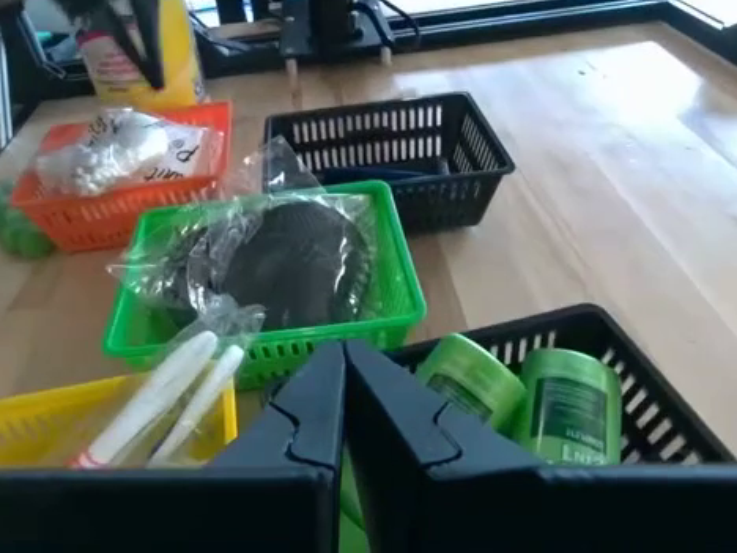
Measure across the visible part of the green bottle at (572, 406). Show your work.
Physical size ≈ 3.7 cm
Edge pixels: (523, 405), (620, 408)
Apparent size = √((620 - 523)² + (408 - 405)²) = 97 px
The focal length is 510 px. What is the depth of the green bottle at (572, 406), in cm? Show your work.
Distance from the camera = focal length × physical size / apparent size = 510 × 3.7 / 97 = 19.5 cm
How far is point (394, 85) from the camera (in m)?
0.529
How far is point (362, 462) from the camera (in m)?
0.085
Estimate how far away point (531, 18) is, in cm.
57.2
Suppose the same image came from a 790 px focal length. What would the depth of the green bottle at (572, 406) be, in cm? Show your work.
Distance from the camera = focal length × physical size / apparent size = 790 × 3.7 / 97 = 30.1 cm
